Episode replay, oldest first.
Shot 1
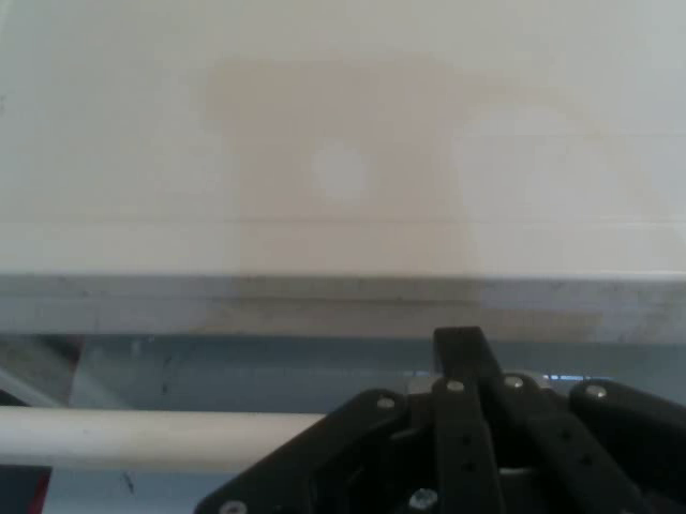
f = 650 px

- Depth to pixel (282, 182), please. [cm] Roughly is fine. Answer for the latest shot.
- ~22 centimetres
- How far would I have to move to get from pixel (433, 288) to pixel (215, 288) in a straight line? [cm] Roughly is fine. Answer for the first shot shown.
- ~7 centimetres
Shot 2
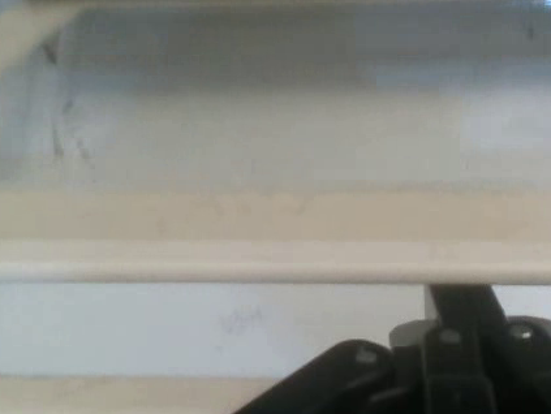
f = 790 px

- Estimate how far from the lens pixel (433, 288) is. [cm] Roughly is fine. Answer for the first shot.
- ~20 centimetres
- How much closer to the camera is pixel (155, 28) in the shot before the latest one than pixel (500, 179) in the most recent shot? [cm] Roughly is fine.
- 12 centimetres
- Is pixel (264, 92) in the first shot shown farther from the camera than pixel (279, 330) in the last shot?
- nope
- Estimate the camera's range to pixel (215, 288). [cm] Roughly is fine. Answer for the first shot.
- ~21 centimetres
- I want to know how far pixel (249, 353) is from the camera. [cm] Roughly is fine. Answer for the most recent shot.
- ~37 centimetres
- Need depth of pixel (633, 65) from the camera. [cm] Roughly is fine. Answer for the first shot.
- ~23 centimetres
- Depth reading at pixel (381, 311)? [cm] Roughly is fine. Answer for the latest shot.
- ~37 centimetres
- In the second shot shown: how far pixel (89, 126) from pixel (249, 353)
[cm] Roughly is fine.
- ~14 centimetres
